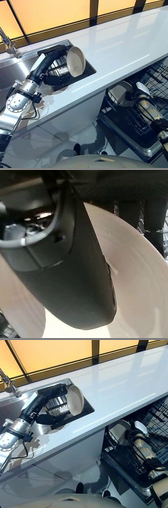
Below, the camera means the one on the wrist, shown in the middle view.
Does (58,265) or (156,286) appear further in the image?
(156,286)

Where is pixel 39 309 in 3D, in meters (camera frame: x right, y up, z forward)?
(-0.048, -0.061, 0.187)

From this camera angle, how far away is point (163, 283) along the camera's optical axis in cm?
10.7

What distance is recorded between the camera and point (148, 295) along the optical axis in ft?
0.402

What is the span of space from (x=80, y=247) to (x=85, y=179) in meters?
0.023

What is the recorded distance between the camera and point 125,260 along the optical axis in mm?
117

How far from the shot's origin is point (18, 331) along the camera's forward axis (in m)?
0.186

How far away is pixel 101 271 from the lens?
0.075m

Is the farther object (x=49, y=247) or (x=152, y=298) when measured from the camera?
(x=152, y=298)

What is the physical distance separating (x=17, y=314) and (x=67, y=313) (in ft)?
0.408

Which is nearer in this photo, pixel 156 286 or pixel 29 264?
pixel 29 264

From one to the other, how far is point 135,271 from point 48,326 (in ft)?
0.412

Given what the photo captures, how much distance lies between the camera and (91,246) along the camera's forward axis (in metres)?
0.068

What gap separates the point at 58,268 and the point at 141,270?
0.072 meters

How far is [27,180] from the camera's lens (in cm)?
5.2

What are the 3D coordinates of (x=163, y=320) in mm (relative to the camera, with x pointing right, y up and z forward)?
(62, -52, 118)

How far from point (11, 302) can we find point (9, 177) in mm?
152

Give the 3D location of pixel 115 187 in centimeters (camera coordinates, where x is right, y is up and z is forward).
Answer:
(1.2, 2.5, 6.3)

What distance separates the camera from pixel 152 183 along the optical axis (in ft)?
0.194

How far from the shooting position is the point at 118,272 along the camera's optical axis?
127mm

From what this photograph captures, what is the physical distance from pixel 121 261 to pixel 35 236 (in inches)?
3.04
